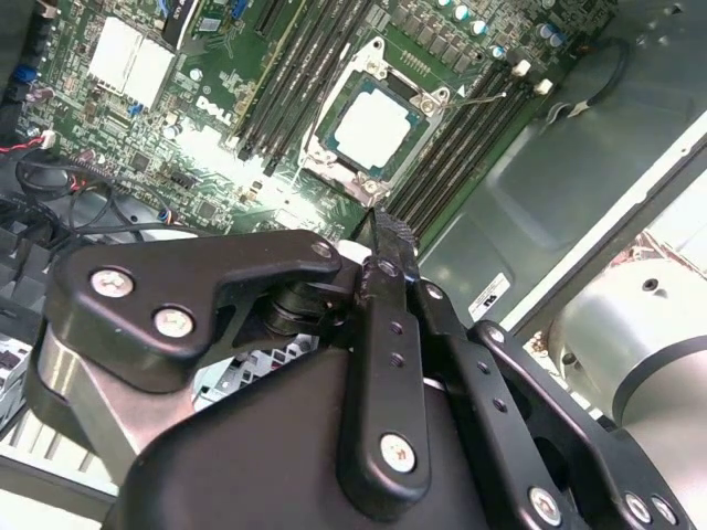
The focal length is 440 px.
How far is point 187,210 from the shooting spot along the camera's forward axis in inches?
13.47

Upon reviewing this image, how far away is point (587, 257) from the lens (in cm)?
19.6

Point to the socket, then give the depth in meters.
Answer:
[326, 142], 0.315 meters

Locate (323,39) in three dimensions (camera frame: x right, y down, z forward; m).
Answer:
(-0.019, -0.147, 0.288)

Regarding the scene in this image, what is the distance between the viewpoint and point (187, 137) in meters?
0.32

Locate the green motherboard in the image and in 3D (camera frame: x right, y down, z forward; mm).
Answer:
(134, 142), at (-159, -87, 318)

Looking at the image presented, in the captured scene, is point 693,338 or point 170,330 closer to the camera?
point 170,330

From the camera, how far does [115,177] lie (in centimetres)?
32.9

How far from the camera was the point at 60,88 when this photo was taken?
0.985ft

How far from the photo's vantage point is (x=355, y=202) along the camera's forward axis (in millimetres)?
341

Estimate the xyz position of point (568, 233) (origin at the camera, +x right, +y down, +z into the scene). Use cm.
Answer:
(10.8, -1.4, 21.7)

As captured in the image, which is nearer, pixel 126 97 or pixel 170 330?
pixel 170 330

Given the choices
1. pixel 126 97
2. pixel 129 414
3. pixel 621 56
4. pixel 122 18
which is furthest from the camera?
pixel 126 97

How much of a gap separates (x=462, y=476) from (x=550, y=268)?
0.531 feet

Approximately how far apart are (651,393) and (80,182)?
0.45 meters

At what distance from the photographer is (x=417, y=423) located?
0.07 m

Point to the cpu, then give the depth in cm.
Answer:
[373, 127], 30.7 cm

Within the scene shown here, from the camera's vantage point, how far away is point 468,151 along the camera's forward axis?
0.32 meters

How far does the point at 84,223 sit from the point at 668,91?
1.242ft

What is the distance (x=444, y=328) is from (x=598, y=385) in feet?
1.03
